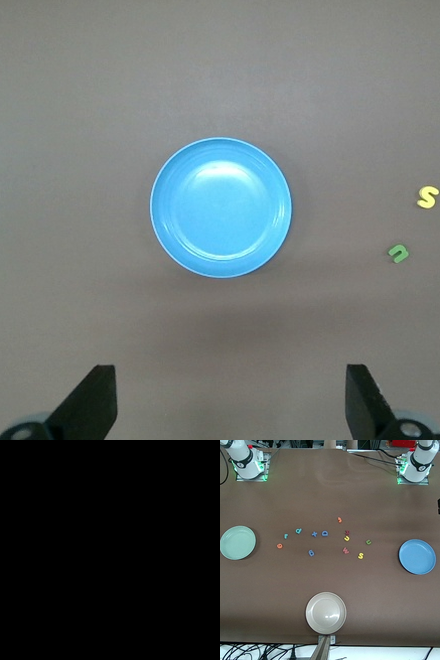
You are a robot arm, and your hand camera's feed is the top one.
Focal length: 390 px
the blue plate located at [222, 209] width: 20 centimeters
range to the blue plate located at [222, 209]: 56 centimeters
